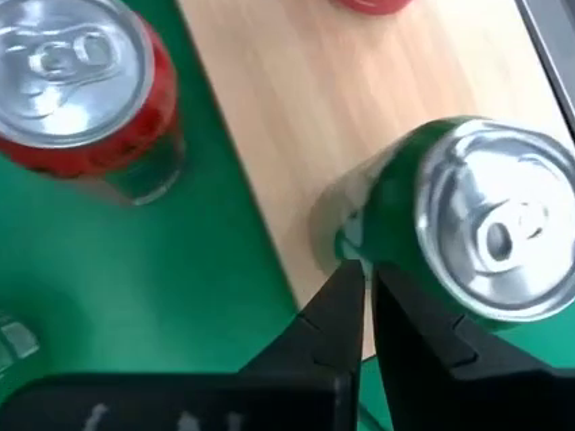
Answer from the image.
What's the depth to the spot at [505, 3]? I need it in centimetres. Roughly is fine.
25 cm
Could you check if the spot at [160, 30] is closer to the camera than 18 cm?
no
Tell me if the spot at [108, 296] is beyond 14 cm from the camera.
yes
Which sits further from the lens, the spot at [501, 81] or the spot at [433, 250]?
the spot at [501, 81]
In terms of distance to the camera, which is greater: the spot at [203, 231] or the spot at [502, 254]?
the spot at [203, 231]
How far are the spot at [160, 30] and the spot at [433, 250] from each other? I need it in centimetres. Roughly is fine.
23 cm
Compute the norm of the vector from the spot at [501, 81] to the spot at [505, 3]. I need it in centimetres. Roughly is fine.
5 cm
